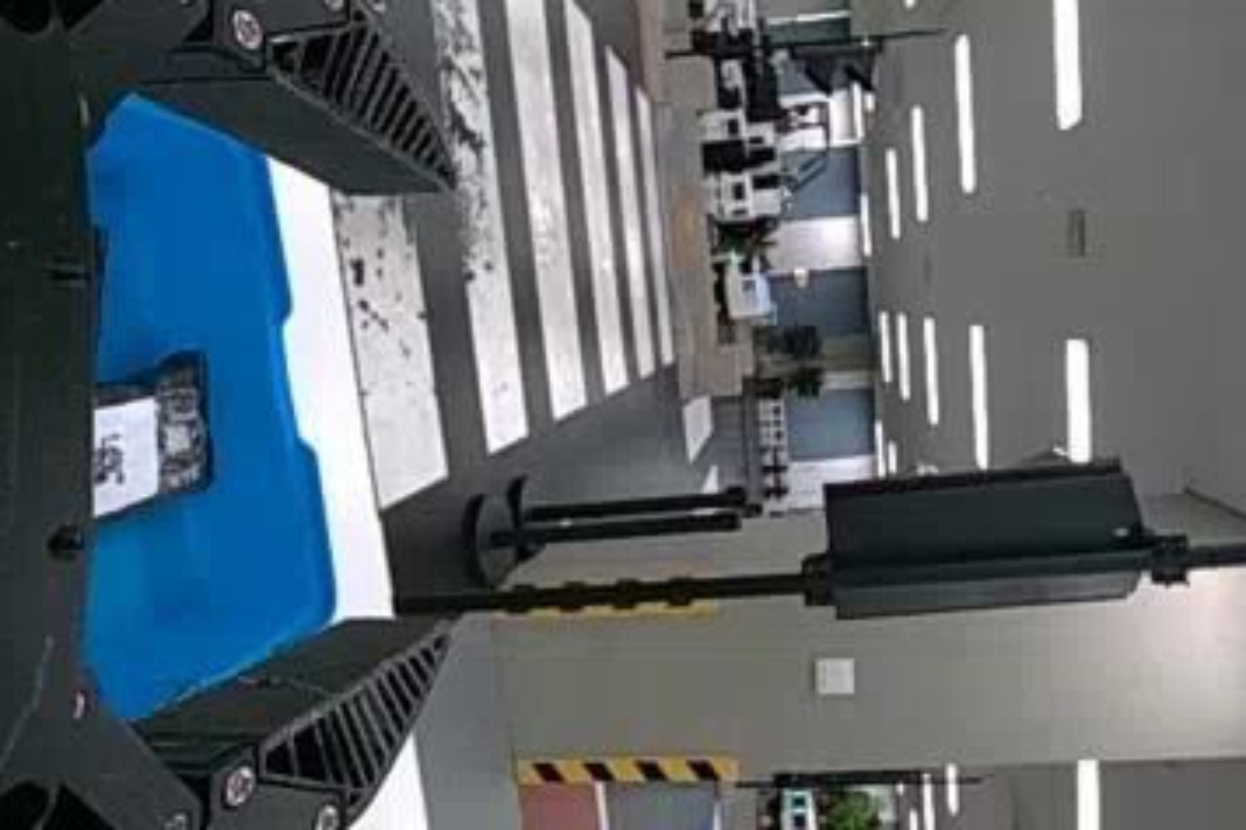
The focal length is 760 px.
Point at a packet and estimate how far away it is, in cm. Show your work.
Pixel: (152, 439)
Edge pixels: (147, 378), (154, 504)
Apparent span = √((154 - 147)² + (504 - 378)²) = 126 px
Actual span ≈ 6.9 cm
Depth = focal length · actual span / apparent span = 760 · 6.9 / 126 = 41.6 cm
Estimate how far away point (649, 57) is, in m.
6.432
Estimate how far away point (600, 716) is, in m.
2.630
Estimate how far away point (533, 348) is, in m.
3.232
